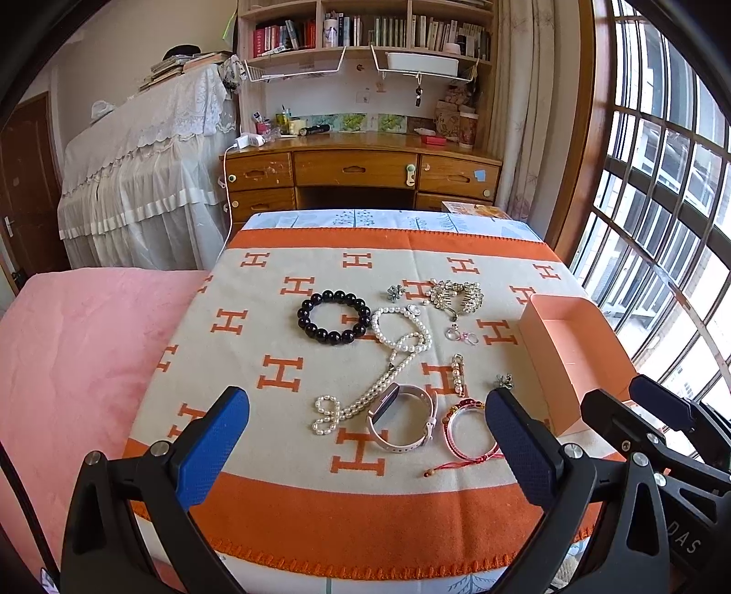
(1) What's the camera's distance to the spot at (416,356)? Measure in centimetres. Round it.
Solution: ~30cm
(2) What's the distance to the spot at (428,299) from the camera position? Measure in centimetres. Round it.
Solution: ~38cm
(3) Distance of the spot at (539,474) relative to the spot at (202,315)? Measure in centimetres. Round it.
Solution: ~40cm
